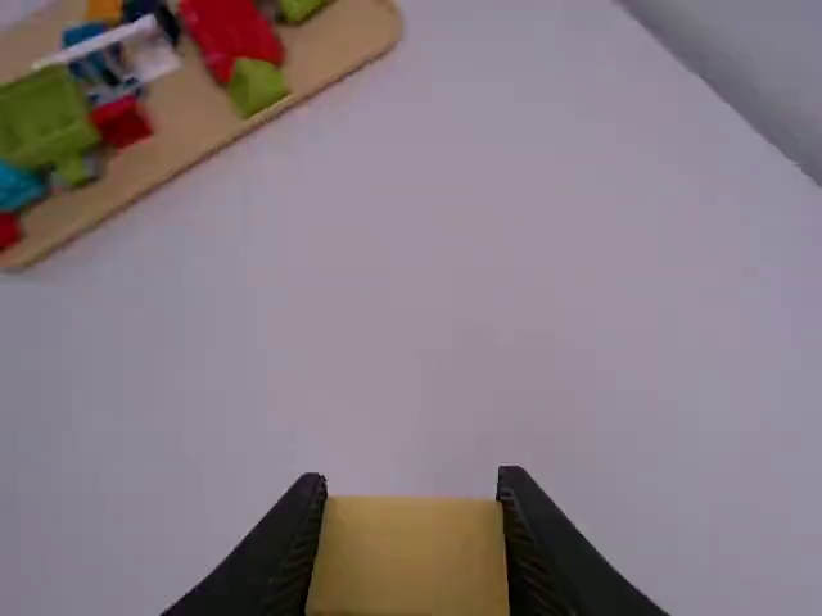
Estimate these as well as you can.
After rotating the image 360 degrees, is the small green block at 257,84 on the left or right of the small red block at 122,122?
A) left
B) right

B)

If the camera turned toward the small red block at 122,122 and badly overshot, from which edge of the view would the small red block at 122,122 leave, right or left?
A) right
B) left

A)

